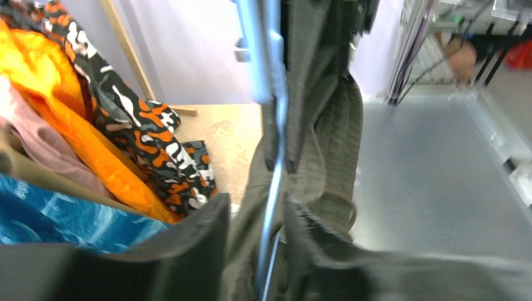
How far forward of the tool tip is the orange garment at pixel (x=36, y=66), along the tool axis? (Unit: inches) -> 7.8 in
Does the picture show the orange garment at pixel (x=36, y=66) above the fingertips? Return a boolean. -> true
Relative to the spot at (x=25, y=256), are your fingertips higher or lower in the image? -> higher
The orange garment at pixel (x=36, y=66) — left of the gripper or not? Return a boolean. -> true
